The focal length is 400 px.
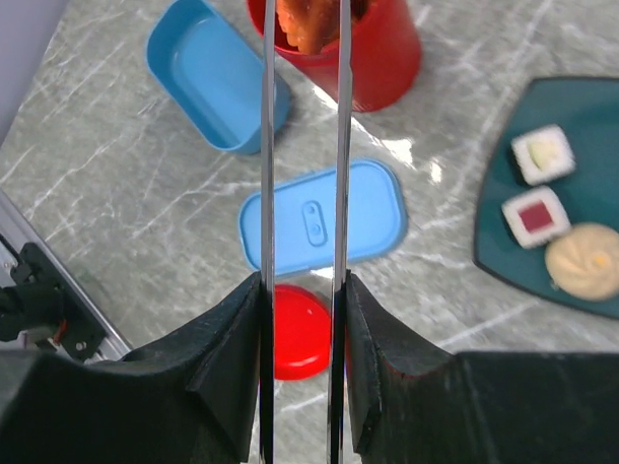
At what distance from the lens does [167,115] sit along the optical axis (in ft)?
1.674

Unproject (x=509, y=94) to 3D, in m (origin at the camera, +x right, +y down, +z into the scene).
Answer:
(0.183, -0.125, 0.357)

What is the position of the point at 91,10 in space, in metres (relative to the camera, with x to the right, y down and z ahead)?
(-0.306, -0.311, 0.561)

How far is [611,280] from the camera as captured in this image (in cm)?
29.4

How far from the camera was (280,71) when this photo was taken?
446mm

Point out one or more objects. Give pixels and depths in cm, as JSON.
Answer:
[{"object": "red cup", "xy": [386, 50], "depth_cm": 30.2}, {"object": "orange chunk", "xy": [310, 16], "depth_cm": 18.9}]

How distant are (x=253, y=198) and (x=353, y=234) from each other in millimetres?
124

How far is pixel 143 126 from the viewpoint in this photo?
52.6cm

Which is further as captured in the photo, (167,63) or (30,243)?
(30,243)

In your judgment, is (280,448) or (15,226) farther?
(15,226)

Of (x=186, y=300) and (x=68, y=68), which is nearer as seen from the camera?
(x=186, y=300)

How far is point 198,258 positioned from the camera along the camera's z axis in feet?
1.623

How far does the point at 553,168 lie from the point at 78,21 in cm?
63.6

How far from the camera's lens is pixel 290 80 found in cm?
44.2

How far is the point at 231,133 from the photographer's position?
0.466 meters

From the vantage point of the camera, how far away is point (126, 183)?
0.540 m

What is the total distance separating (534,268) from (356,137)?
20.8 centimetres

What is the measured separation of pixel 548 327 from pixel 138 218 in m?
0.487
